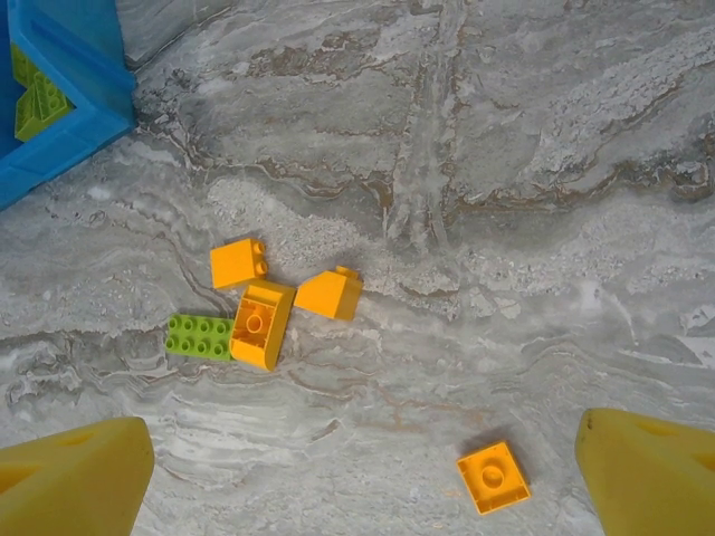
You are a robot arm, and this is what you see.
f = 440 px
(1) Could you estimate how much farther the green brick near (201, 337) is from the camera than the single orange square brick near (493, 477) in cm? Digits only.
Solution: 8.9
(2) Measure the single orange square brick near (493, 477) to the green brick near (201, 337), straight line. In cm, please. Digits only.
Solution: 23.0
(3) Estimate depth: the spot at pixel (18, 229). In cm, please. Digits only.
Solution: 46.2
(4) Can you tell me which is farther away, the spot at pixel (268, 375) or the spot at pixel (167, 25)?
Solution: spot at pixel (167, 25)
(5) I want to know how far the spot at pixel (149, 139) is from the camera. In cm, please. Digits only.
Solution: 41.2
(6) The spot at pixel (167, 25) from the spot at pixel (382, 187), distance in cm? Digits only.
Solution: 30.0
